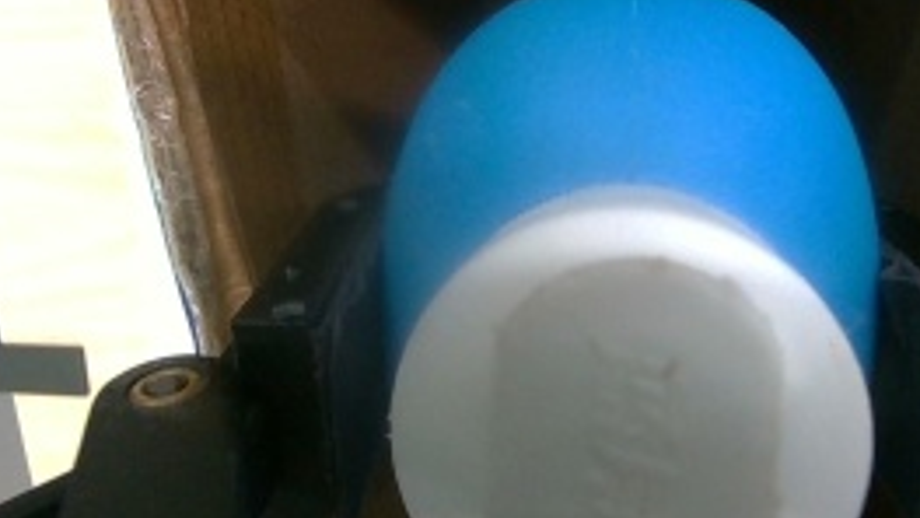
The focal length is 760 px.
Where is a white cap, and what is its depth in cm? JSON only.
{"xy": [631, 407], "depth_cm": 6.0}
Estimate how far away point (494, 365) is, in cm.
6.1
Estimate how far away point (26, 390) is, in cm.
31.4
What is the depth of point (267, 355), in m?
0.068
